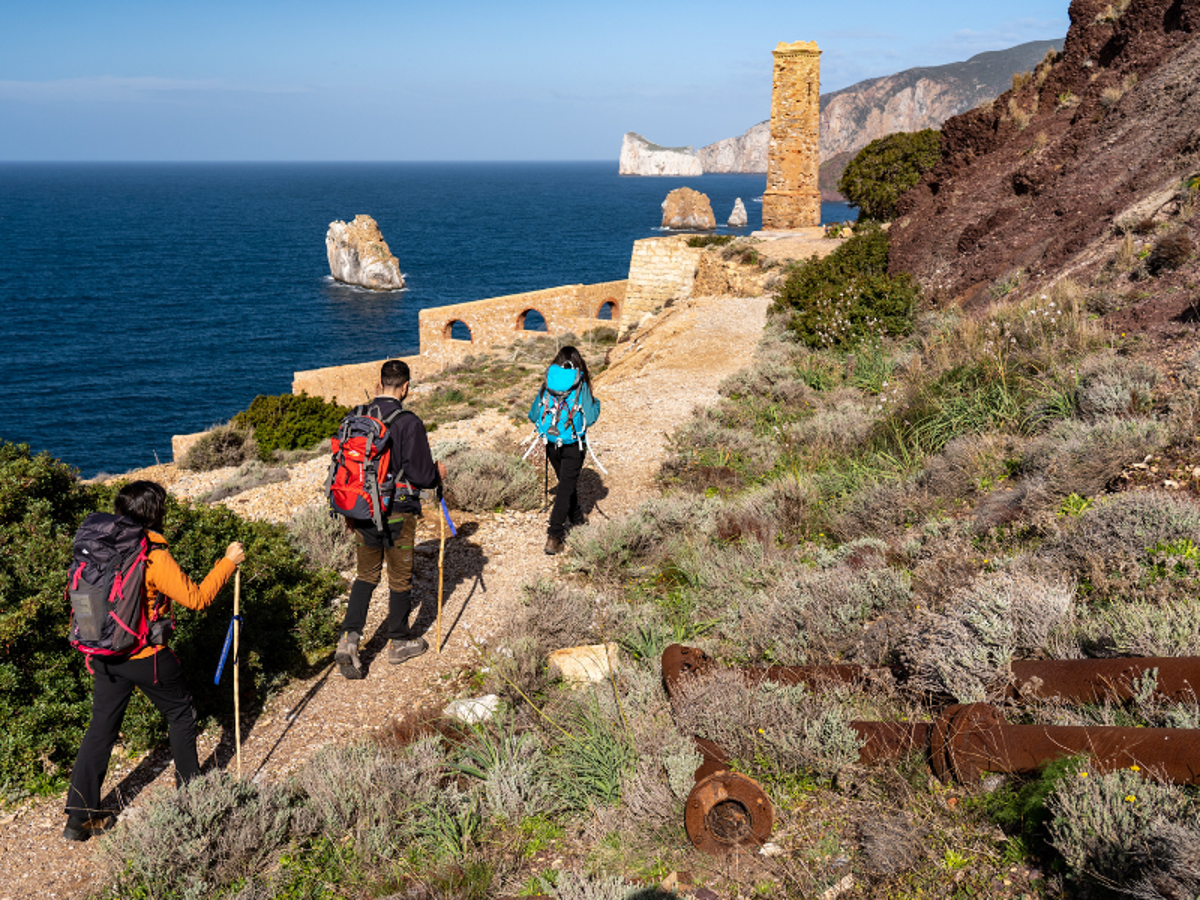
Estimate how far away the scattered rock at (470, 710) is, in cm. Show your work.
Edge pixels: (442, 714), (498, 704)
Physical size ≈ 31.9 cm
Size in the image = √((498 - 442)² + (714 - 704)²) = 57 px
Focal length ≈ 770 px
Distance from the camera = focal length · physical size / size in the image = 770 · 31.9 / 57 = 430.9 cm
